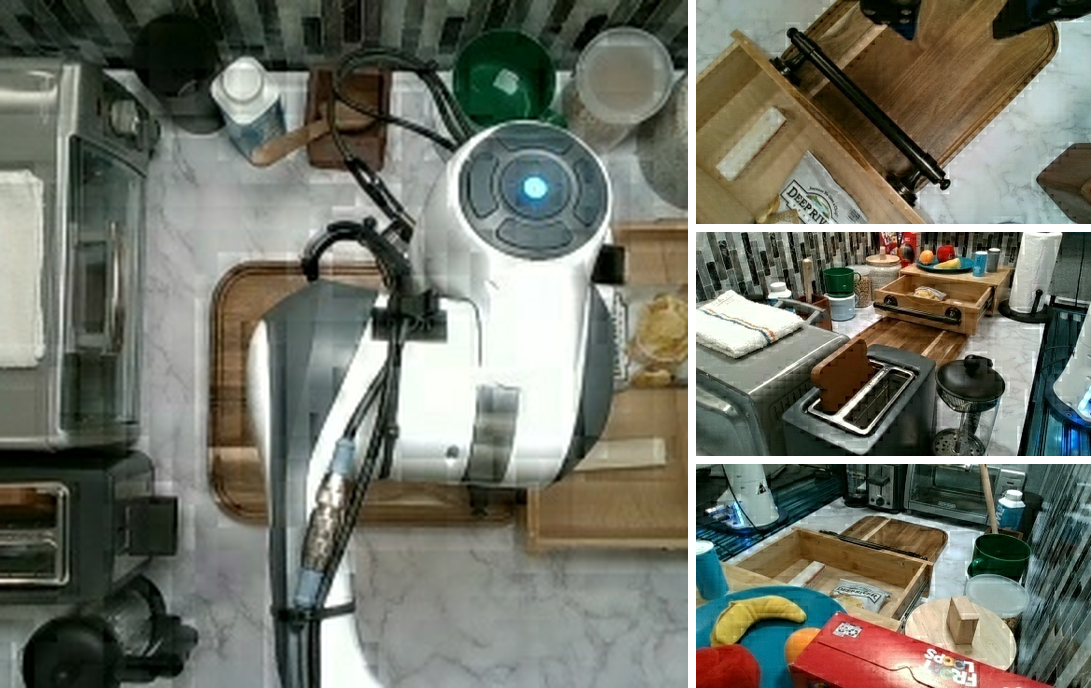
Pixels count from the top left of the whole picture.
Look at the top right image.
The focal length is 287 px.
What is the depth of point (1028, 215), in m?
0.436
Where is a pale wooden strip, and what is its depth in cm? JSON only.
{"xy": [752, 142], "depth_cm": 39.7}
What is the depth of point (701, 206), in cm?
40.1
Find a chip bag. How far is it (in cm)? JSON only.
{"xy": [816, 200], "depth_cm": 39.6}
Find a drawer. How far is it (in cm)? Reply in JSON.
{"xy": [724, 93], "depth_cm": 43.0}
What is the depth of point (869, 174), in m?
0.343
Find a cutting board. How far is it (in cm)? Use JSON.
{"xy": [957, 88], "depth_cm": 45.2}
